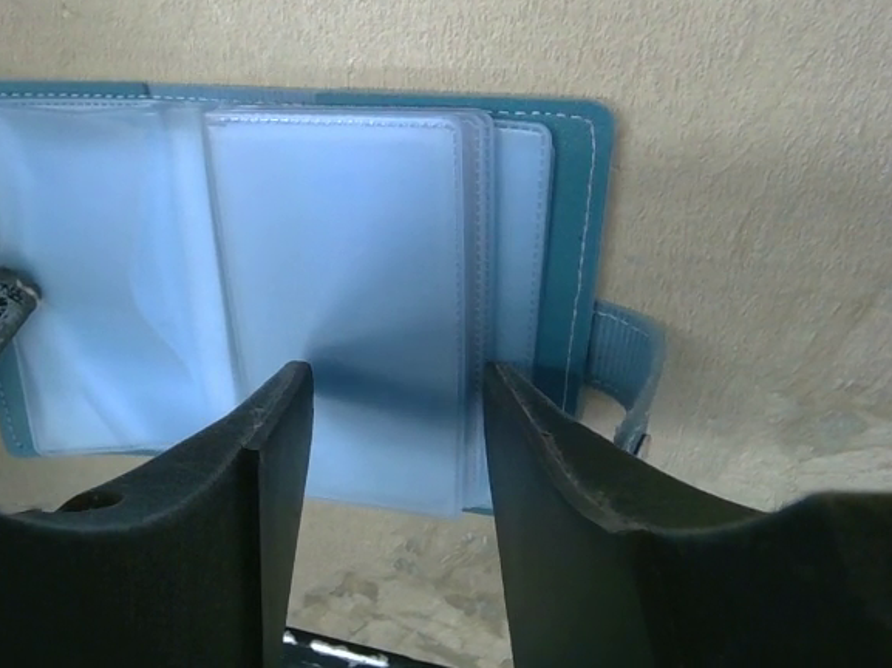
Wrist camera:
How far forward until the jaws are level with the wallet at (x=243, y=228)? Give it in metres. Around 0.027 m.
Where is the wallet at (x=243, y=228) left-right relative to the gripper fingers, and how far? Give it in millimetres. Left: 34 mm.
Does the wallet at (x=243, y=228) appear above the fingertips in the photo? Yes.
